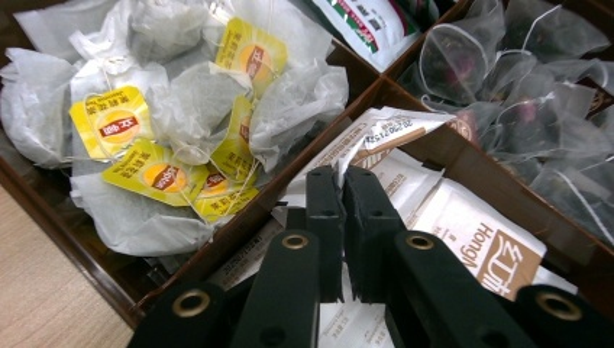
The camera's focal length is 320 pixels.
Operator: Which one is farther, camera-wise: the spot at pixel (x=506, y=68) or the spot at pixel (x=471, y=206)?
Robot: the spot at pixel (x=506, y=68)
Operator: Say the depth of the spot at pixel (x=497, y=168).
Robot: roughly 132 millimetres
Operator: Could you estimate how far the spot at pixel (x=270, y=19) is from the camera?
Robot: roughly 139 millimetres
Operator: What distance is there between the spot at pixel (x=332, y=18) and the spot at pixel (x=148, y=164)?
Robot: roughly 100 millimetres
